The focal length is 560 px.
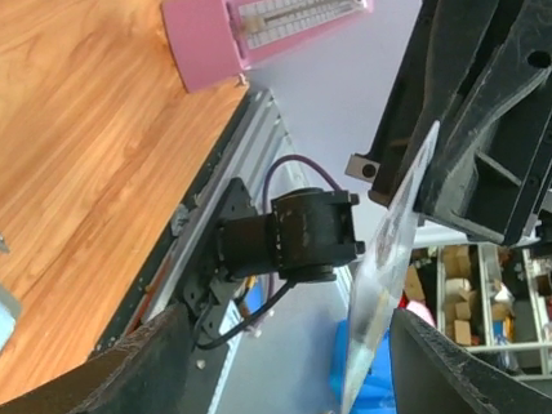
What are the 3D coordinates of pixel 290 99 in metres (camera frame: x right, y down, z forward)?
(0.022, -0.156, 0.835)

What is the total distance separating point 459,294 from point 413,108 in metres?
4.848

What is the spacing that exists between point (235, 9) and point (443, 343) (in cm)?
52.4

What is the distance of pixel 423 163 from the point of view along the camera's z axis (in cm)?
14.9

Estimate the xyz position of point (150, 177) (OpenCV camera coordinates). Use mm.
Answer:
(-113, -26, 512)

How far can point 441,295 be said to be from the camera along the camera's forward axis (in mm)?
4711

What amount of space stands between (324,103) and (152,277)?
434 mm

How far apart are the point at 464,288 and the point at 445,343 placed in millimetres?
4948

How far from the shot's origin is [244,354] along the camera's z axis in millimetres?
607

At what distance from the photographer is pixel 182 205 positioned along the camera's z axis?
1.822ft

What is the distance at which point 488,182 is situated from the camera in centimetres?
20.8

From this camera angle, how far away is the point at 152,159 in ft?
1.709

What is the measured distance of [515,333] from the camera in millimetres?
4539

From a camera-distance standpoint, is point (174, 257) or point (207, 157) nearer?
point (174, 257)

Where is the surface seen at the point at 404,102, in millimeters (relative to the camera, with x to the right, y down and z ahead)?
(52, -42, 229)

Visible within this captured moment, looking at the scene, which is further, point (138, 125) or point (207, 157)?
point (207, 157)

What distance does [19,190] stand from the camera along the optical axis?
375mm

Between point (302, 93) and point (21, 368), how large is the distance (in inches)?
22.85

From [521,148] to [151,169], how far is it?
37.3 centimetres

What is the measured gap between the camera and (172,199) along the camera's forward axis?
539 mm

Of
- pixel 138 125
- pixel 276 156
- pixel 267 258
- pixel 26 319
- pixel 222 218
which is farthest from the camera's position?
pixel 276 156

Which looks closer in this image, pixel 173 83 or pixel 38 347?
pixel 38 347

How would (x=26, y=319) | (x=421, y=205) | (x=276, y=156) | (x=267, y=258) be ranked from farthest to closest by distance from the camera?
(x=276, y=156), (x=267, y=258), (x=26, y=319), (x=421, y=205)
